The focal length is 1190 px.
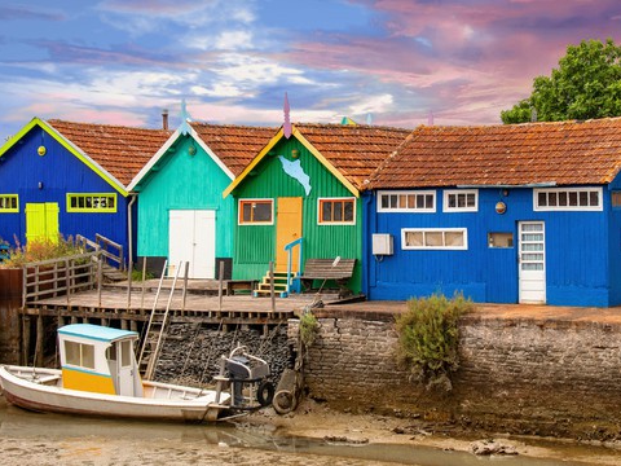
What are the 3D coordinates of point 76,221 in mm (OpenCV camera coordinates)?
(-7504, -354, 38608)

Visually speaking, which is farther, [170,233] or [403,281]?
[170,233]

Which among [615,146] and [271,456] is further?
[615,146]

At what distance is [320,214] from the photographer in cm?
3107

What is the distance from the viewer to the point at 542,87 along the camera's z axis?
47.4 meters

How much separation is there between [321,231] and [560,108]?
19259mm

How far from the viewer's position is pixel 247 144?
36.1 meters

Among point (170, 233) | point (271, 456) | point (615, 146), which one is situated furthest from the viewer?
point (170, 233)

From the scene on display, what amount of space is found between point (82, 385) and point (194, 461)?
533cm

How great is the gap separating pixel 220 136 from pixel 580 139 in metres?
11.8

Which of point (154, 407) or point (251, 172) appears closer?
point (154, 407)

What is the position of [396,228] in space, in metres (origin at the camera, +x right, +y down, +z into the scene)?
(2.13, -0.11, 29.43)

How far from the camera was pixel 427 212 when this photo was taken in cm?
2891

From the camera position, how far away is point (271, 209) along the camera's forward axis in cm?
3204

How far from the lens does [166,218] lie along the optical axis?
36.1 meters

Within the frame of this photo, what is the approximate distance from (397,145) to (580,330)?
11069 millimetres

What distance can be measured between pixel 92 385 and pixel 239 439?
14.1 feet

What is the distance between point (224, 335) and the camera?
27908mm

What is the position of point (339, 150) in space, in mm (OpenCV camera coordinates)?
(762, -2151, 31210)

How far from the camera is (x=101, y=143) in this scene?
39.7 m

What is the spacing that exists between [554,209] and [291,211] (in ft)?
24.9

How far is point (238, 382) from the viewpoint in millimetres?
25610

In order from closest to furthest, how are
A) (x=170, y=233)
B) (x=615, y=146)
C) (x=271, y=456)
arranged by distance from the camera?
(x=271, y=456)
(x=615, y=146)
(x=170, y=233)
